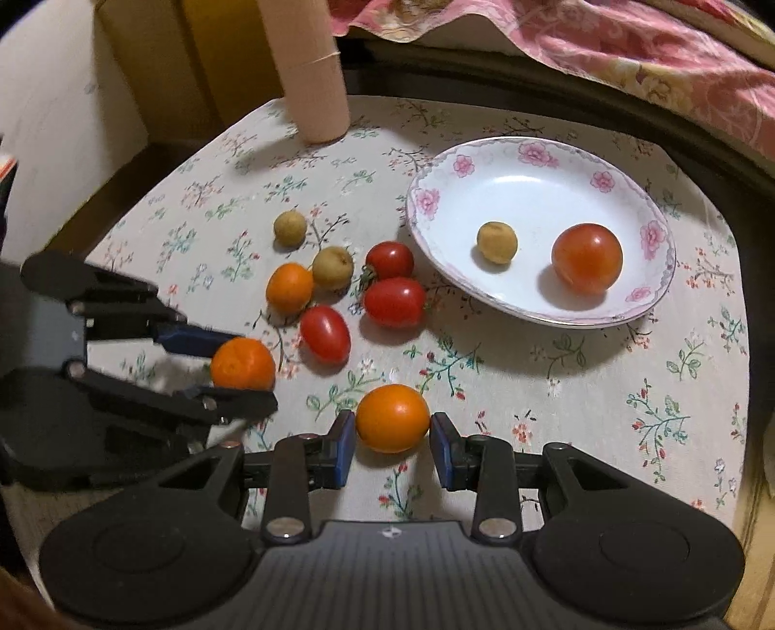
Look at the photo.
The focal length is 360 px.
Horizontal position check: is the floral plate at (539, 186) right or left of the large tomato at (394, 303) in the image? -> right
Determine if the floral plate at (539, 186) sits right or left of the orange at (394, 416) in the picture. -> right
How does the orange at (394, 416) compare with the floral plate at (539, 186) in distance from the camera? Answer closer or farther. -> closer
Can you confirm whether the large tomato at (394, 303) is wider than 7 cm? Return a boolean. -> false
